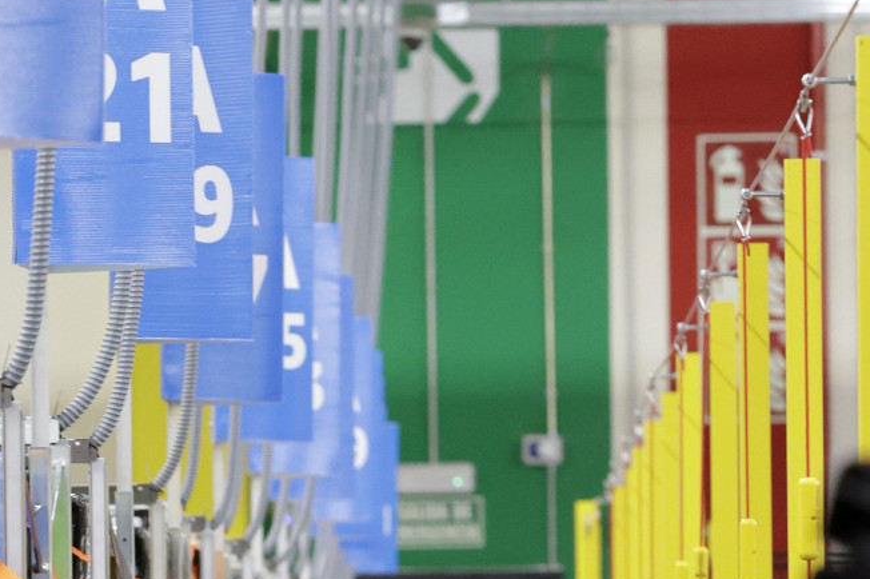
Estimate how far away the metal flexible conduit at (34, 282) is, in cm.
820.3
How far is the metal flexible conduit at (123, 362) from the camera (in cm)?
1022.7
